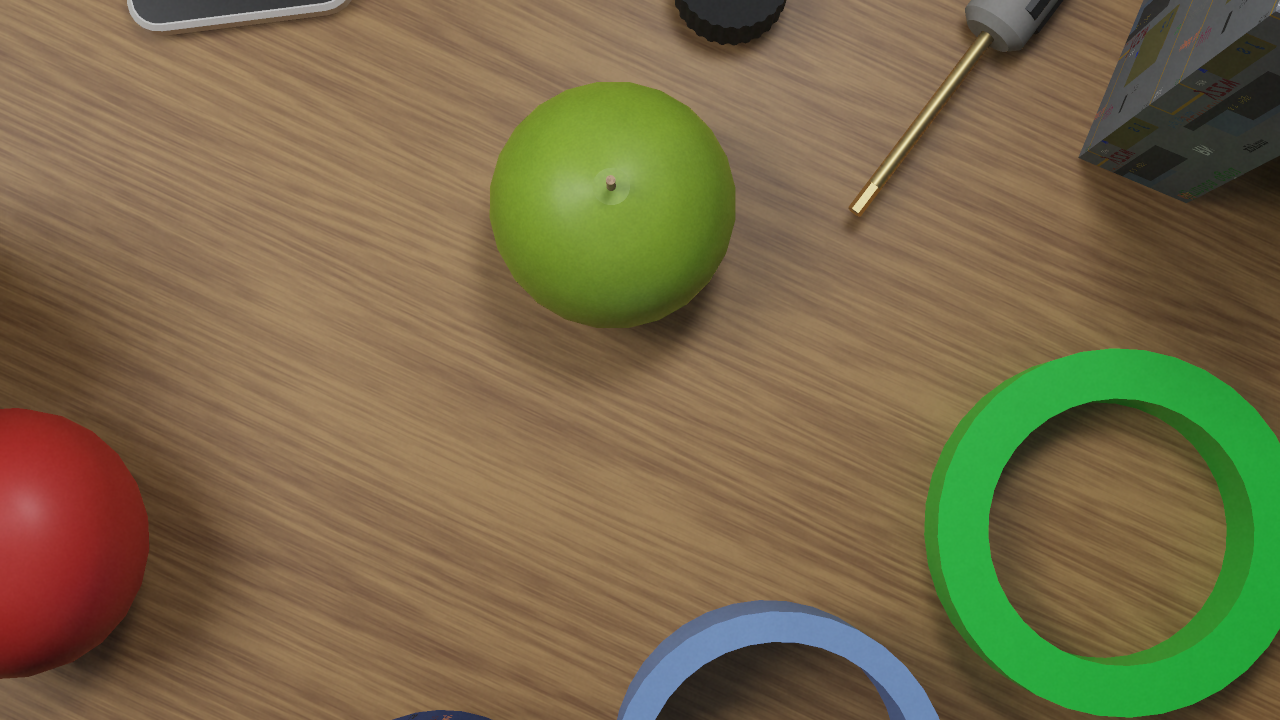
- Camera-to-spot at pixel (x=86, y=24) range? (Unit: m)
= 0.543
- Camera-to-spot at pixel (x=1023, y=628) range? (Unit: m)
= 0.506
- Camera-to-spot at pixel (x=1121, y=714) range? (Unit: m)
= 0.505
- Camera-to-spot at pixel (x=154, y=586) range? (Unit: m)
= 0.531
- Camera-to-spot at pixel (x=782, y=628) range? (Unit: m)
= 0.482
